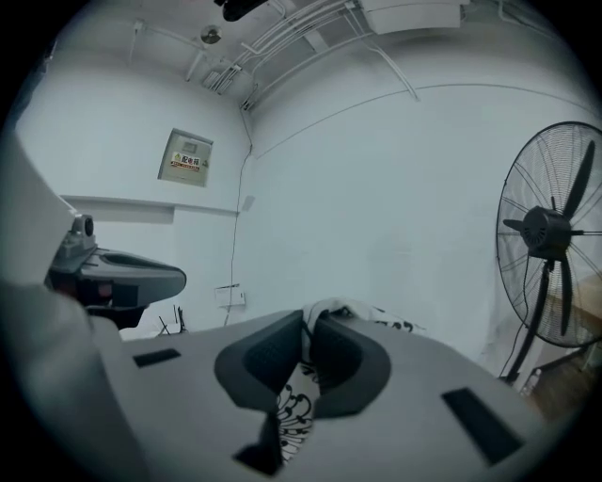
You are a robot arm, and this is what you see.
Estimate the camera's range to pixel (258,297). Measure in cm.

148.6 cm.

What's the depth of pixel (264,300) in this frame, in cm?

142.3 cm.

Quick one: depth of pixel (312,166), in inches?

44.4 in.

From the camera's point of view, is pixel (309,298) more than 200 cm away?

No.

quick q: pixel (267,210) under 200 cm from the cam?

Yes.

